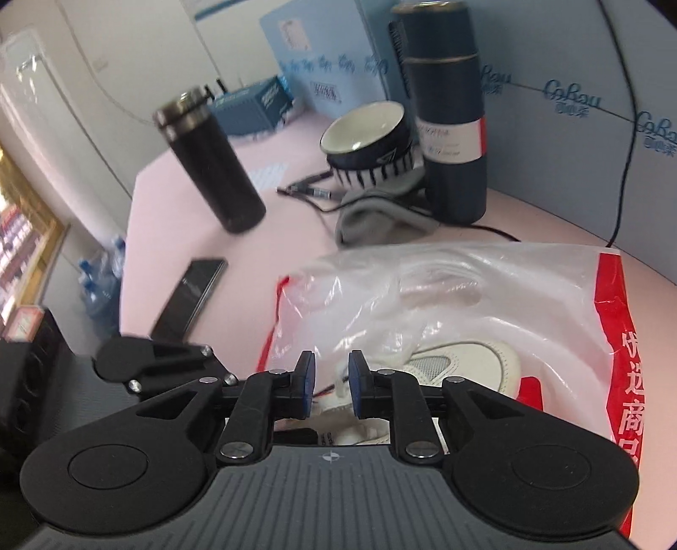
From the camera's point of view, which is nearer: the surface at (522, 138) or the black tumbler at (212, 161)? the surface at (522, 138)
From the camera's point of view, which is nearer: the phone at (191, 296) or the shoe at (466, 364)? the shoe
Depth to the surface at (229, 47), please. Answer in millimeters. about 1549 mm
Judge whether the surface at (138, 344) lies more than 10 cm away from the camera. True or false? true
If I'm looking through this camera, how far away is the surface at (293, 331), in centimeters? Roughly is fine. about 26 cm
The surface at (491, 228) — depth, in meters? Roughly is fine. about 0.30 m
